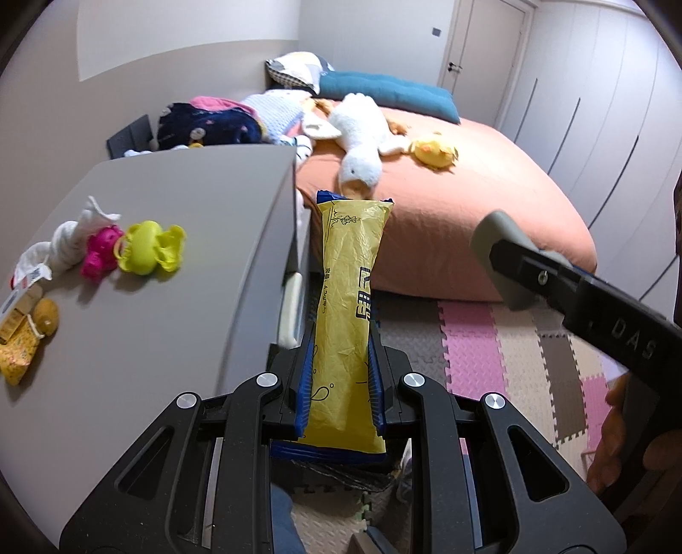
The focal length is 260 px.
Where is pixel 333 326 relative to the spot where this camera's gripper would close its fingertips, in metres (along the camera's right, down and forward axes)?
(-0.003, -0.012, -0.025)

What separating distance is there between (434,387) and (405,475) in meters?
0.756

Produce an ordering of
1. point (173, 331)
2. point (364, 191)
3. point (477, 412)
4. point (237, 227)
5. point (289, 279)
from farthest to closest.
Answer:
point (364, 191)
point (289, 279)
point (237, 227)
point (173, 331)
point (477, 412)

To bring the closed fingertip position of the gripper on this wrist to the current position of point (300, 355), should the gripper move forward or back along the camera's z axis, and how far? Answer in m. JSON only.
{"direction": "back", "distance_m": 0.040}

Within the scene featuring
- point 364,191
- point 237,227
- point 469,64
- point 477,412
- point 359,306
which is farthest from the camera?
point 469,64

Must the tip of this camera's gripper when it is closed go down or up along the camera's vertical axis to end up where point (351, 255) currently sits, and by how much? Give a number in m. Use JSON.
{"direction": "up", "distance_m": 0.042}

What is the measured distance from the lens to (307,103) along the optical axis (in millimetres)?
1340

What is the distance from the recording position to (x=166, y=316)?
0.181 metres

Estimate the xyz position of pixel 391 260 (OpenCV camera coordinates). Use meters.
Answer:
(0.175, -0.038, 0.936)

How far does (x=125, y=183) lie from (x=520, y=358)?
144.1 centimetres

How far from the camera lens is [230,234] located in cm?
24.8

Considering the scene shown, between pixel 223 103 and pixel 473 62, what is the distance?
2.885 meters

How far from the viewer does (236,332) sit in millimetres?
198

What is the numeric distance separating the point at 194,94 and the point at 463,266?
1211mm

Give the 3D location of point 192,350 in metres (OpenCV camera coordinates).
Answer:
(-0.112, 0.059, 0.168)

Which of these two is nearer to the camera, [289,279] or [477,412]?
[477,412]

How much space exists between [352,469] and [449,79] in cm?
329.1

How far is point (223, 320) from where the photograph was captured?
18.8 centimetres

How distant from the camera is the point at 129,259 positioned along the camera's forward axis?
0.609ft

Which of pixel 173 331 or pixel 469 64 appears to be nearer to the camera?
pixel 173 331

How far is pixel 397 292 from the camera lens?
1.069m

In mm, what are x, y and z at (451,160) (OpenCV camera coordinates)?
(466, -478, 993)

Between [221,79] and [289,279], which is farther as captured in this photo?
[221,79]

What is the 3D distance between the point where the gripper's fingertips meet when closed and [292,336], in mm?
423

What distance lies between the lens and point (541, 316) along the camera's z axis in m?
1.112

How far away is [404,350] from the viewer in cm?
96.8

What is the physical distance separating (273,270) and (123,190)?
28.7 cm
